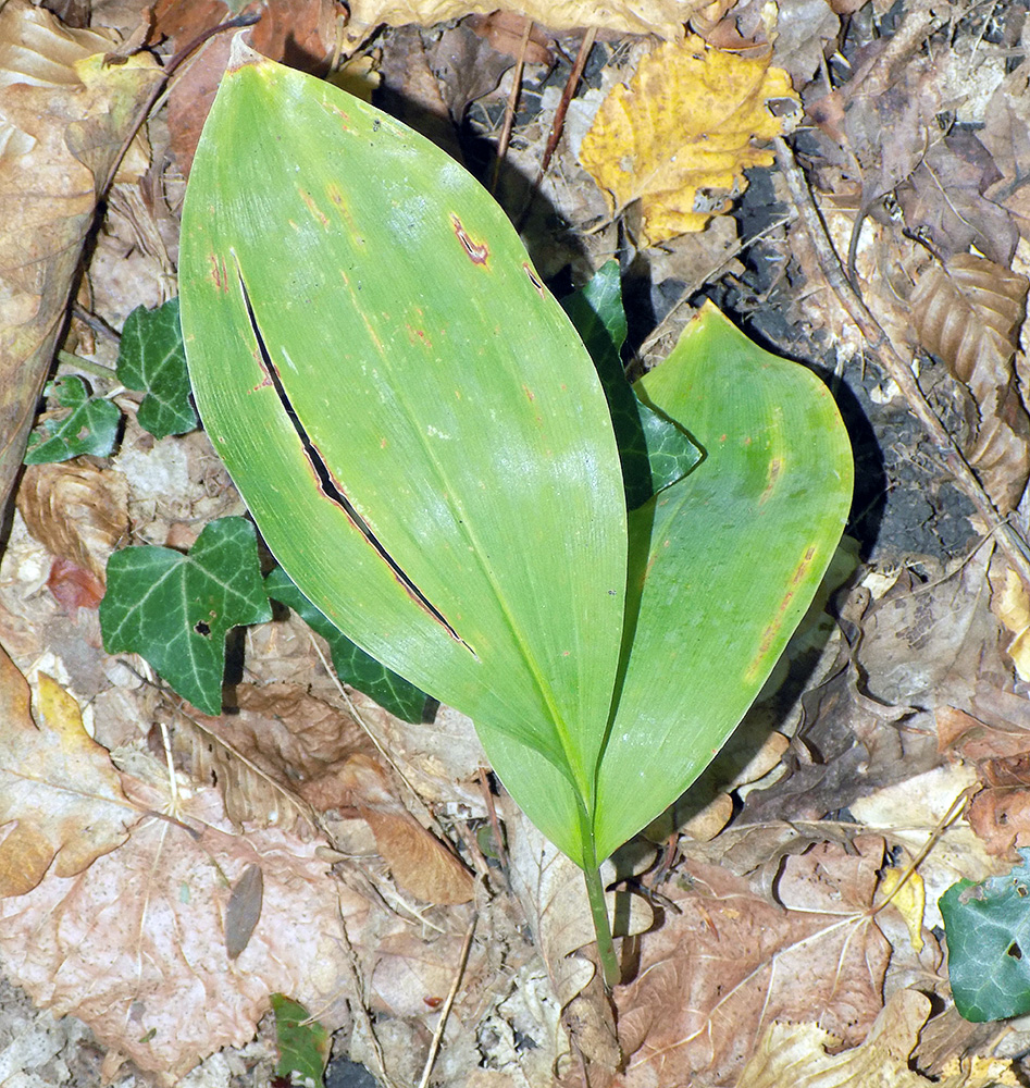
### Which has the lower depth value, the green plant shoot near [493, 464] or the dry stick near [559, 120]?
The green plant shoot

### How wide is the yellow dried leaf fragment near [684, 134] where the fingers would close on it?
Approximately 1.4 inches

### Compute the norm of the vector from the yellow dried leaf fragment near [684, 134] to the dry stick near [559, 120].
Approximately 1.1 inches

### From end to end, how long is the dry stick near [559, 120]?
Approximately 1.9 inches

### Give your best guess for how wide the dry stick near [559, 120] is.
Approximately 0.1 inches

